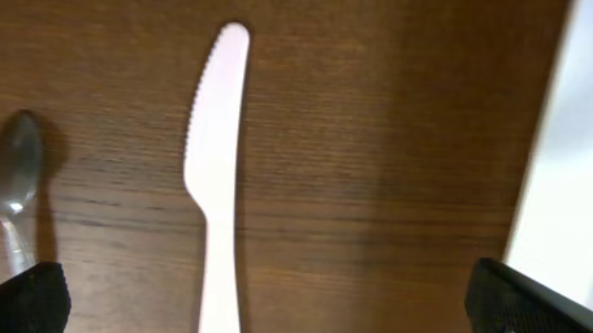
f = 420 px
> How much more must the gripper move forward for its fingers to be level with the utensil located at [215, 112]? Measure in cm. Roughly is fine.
9 centimeters.
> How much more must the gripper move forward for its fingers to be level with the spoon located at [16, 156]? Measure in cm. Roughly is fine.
8 centimeters.
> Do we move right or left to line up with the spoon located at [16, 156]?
Left.
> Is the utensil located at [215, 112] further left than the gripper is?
Yes.
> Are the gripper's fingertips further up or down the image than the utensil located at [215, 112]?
Down.
